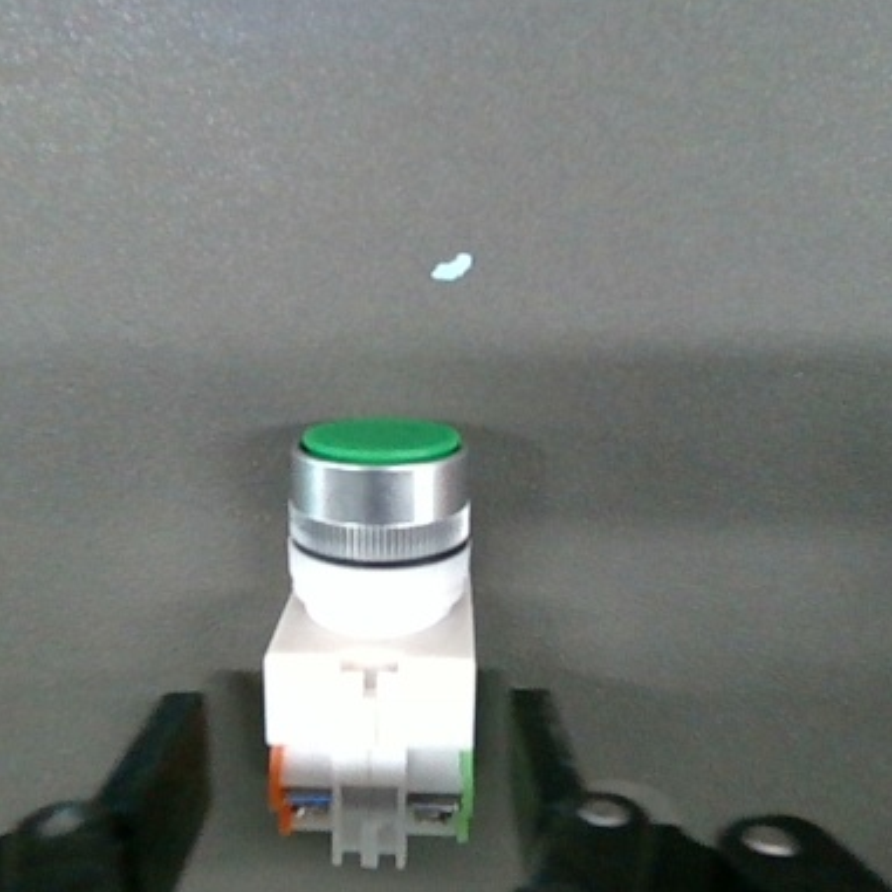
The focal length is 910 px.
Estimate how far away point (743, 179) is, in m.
0.14
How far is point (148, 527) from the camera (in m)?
0.16
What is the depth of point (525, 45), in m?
0.14
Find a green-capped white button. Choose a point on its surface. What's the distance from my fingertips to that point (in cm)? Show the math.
Where the fingertips would meet: at (359, 776), depth ≈ 16.4 cm
Green-capped white button: at (375, 635), depth ≈ 13.2 cm
Ahead = object depth − fingertip depth = 13.2 − 16.4 = -3.2 cm
Right of the fingertips ≈ 0.4 cm
Down from the fingertips ≈ -3.3 cm
Straight-line distance = √(ahead² + right² + down²) = √((-3.2)² + 0.4² + (-3.3)²) = 4.6 cm
